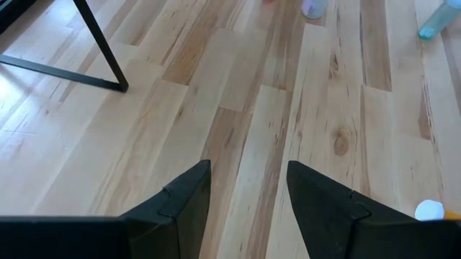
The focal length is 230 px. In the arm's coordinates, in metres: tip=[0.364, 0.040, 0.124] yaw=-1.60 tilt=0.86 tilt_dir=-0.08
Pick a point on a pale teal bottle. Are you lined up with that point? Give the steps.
Pale teal bottle: at (445, 14)
Spot straight below the gripper: (235, 218)
Gap right in the picture ≈ 0.301 m
Gap up in the picture ≈ 0.270 m
Picture right, in the arm's axes = (cos(yaw), sin(yaw)) = (cos(-1.60), sin(-1.60)) = (-0.029, -1.000)
Picture up, in the arm's axes = (-sin(yaw), cos(yaw)) = (1.000, -0.029)
Move = gap right × picture right + gap up × picture up = 0.301 × (-0.029, -1.000) + 0.270 × (1.000, -0.029) = (0.261, -0.309) m
New position = tip + move = (0.364, 0.040) + (0.261, -0.309) = (0.625, -0.269) m
Length of the move = √(0.261² + (-0.309)²) = 0.404 m
Lined up (within 0.02 m)? 0.404 ≥ 0.02, so no
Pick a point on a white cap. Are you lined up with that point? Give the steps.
White cap: at (429, 211)
Spot straight below the gripper: (235, 218)
Gap right in the picture ≈ 0.190 m
Gap up in the picture ≈ 0.005 m
Picture right, in the arm's axes = (cos(yaw), sin(yaw)) = (cos(-1.60), sin(-1.60)) = (-0.029, -1.000)
Picture up, in the arm's axes = (-sin(yaw), cos(yaw)) = (1.000, -0.029)
Move = gap right × picture right + gap up × picture up = 0.190 × (-0.029, -1.000) + 0.005 × (1.000, -0.029) = (-0.001, -0.190) m
New position = tip + move = (0.364, 0.040) + (-0.001, -0.190) = (0.363, -0.150) m
Length of the move = √((-0.001)² + (-0.190)²) = 0.190 m
Lined up (within 0.02 m)? 0.190 ≥ 0.02, so no
